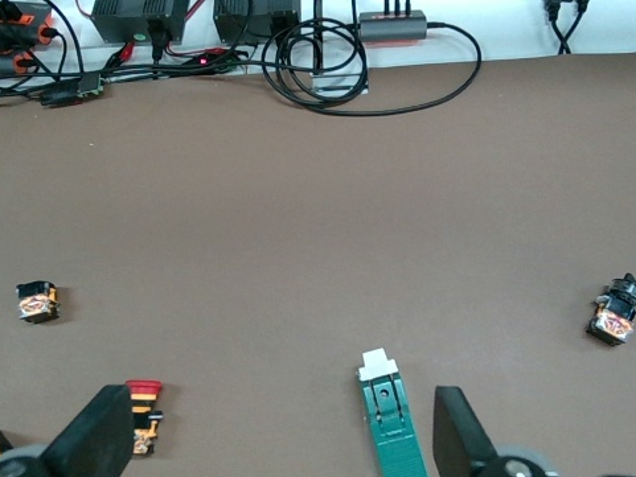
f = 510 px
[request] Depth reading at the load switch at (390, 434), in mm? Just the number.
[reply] 507
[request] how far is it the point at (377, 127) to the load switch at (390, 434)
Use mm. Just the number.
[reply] 383
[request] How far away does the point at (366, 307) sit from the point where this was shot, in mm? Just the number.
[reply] 593
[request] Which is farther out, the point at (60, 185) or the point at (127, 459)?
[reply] point at (60, 185)
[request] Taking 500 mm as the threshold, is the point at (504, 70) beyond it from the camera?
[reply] Yes.
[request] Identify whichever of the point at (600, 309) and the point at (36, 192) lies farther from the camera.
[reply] point at (36, 192)
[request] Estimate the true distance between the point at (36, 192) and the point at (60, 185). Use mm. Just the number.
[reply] 33
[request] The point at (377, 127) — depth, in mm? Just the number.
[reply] 681
